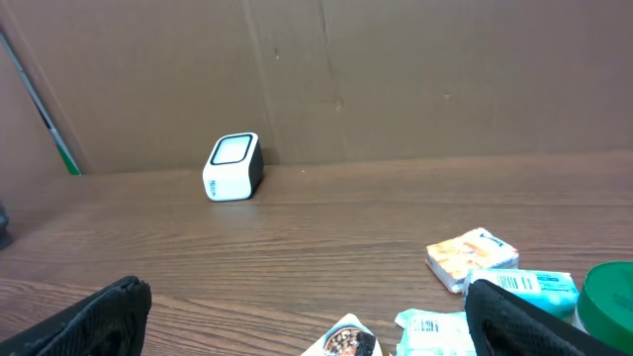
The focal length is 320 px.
| Wrist-cam up/down from the gripper's centerline toward the green-lidded jar located at (603, 317) | Down. |
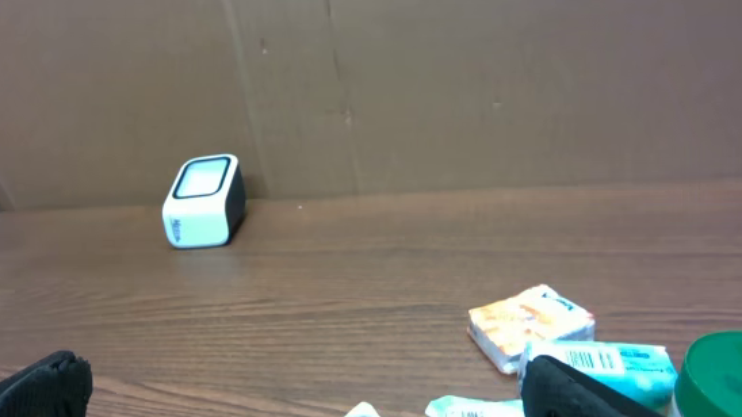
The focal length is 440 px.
| Wrist-cam up/down from the gripper's centerline toward the green-lidded jar located at (711, 408) | Down. |
